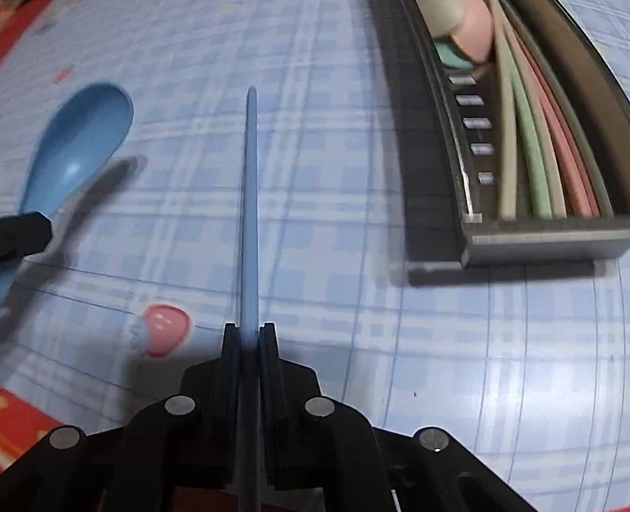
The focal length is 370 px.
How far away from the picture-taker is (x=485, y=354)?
0.411ft

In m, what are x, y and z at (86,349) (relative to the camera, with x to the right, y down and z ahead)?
(-0.108, 0.047, 0.151)

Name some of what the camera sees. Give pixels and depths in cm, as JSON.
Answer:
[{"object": "thin blue chopstick", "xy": [249, 211], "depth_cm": 16.3}, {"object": "steel utensil tray", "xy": [552, 241], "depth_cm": 9.9}]

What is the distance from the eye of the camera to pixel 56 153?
0.135m

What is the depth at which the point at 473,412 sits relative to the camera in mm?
118

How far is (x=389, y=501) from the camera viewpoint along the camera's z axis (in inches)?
2.12

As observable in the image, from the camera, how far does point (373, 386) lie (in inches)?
5.05

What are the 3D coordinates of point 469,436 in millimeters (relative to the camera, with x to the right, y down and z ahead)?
(58, 64, 115)

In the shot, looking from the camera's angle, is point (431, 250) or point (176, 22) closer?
point (431, 250)

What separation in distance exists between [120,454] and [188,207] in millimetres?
134

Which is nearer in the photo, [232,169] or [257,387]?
[257,387]

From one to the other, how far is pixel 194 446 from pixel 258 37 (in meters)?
0.242

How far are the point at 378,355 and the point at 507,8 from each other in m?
0.224

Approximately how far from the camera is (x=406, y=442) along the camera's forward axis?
7.6cm

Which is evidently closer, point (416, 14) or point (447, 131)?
point (447, 131)

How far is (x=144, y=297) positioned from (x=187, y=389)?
88 mm

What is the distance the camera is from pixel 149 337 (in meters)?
0.149

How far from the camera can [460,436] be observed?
116 millimetres
